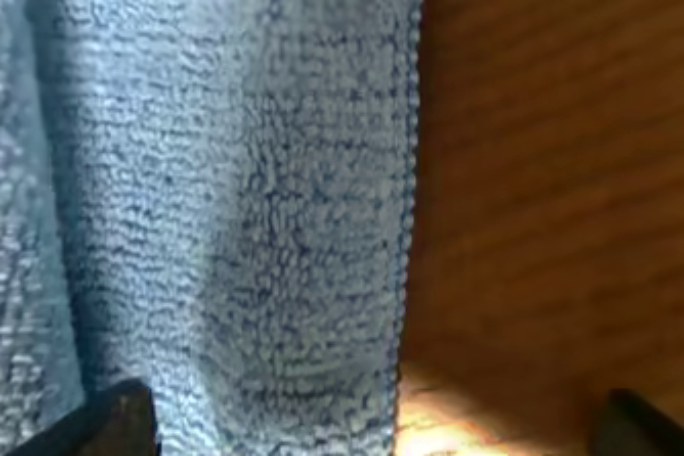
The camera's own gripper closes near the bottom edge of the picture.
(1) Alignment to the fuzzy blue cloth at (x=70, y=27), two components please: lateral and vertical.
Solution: left: 50mm, up: 51mm
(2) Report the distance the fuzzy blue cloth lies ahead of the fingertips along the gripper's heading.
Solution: 41mm
